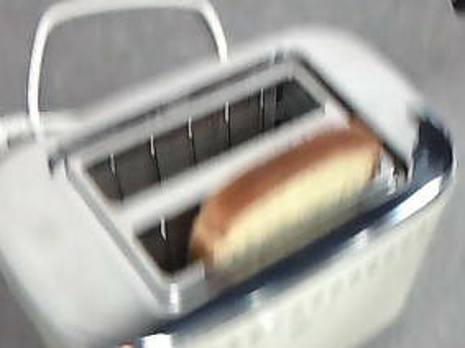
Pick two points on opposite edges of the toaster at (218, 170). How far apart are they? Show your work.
True size ≈ 25.4 cm
Edges: (15, 294), (390, 66)
Size in pixels = sqrt((390 - 15)^2 + (294 - 66)^2) = 439 px
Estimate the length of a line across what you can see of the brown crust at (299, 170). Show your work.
True size ≈ 10.4 cm
Edges: (191, 240), (365, 128)
Size in pixels = sqrt((365 - 191)^2 + (240 - 128)^2) = 207 px
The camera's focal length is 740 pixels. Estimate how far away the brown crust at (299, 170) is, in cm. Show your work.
Depth = focal length * true size / size in pixels = 740 * 10.4 / 207 = 37.2 cm
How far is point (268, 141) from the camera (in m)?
0.42
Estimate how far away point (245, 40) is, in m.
0.70
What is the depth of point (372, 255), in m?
0.41
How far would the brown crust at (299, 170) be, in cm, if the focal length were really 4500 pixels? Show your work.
Depth = focal length * true size / size in pixels = 4500 * 10.4 / 207 = 226.1 cm
